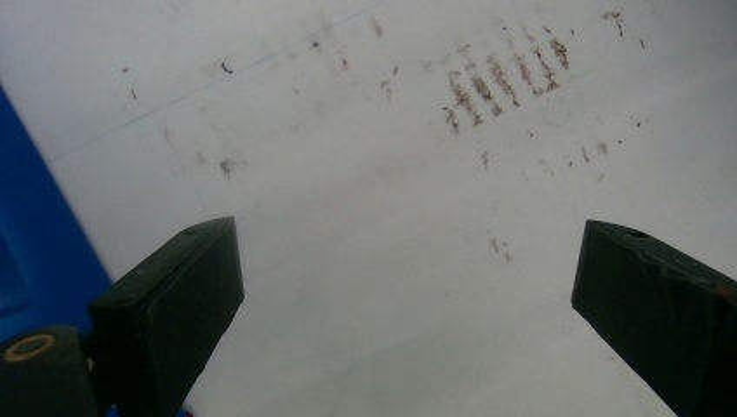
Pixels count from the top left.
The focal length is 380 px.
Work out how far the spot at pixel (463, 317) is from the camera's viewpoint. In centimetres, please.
Maybe 20.1cm.

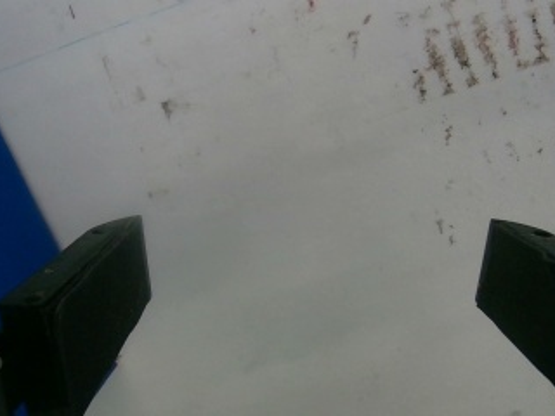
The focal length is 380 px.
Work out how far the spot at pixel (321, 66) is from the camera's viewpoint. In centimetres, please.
Maybe 17.3cm.

